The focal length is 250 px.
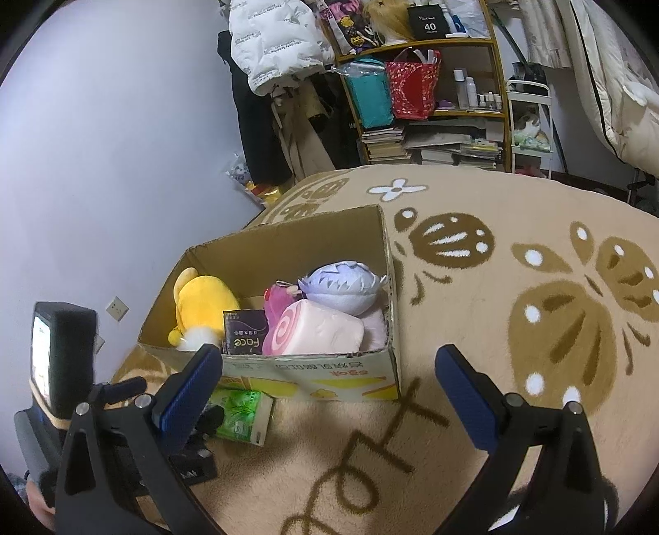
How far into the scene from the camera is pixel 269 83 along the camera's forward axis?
2.300 feet

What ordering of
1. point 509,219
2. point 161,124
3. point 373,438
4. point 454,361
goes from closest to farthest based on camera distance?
point 454,361, point 373,438, point 509,219, point 161,124

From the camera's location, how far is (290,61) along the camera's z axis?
631 mm

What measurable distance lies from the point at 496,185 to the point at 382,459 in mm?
457

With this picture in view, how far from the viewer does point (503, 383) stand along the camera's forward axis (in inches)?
6.80

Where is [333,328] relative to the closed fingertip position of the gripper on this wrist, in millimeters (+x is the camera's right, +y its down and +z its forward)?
(2, 1, 43)

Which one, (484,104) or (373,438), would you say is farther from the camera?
(484,104)

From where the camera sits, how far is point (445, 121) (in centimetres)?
86.7

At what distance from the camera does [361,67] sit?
78.0 cm

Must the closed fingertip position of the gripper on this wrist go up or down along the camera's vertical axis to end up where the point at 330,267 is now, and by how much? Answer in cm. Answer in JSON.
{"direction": "up", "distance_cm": 4.1}

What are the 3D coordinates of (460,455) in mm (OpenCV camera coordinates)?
(107, 148, 146)

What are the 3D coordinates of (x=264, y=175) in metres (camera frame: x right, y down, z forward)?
(-0.304, -0.458, 1.103)

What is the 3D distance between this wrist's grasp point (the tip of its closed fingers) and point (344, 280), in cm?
8.0

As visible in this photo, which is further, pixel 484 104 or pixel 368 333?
pixel 484 104

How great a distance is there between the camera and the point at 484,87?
0.74m

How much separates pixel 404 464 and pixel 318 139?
1.20 meters

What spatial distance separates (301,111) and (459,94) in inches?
27.87

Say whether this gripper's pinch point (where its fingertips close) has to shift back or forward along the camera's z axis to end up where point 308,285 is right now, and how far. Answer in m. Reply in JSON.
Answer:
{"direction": "forward", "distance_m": 0.078}

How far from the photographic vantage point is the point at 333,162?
1144 mm

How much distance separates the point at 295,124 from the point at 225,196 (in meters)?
0.51

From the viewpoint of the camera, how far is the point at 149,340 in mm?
212

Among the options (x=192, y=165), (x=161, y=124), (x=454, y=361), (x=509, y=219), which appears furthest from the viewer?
(x=192, y=165)

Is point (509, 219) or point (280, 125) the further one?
point (280, 125)

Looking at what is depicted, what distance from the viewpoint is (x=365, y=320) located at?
0.23 m

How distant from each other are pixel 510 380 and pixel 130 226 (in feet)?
4.16

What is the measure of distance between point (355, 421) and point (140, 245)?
1143mm

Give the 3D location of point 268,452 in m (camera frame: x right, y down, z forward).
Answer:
(-0.058, 0.173, 0.195)
